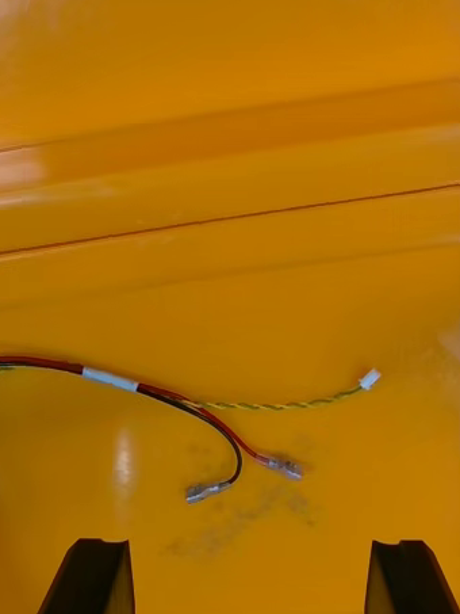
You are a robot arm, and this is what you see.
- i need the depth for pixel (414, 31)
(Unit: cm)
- Its depth is about 16.9 cm.
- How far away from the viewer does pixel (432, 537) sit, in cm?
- Around 26.3 cm.
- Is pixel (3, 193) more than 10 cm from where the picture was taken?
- Yes
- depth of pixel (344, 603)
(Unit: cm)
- Estimated at 28.3 cm.
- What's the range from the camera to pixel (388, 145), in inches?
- Pixel (388, 145) sits about 4.9 in away.
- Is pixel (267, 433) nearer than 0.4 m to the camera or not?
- Yes
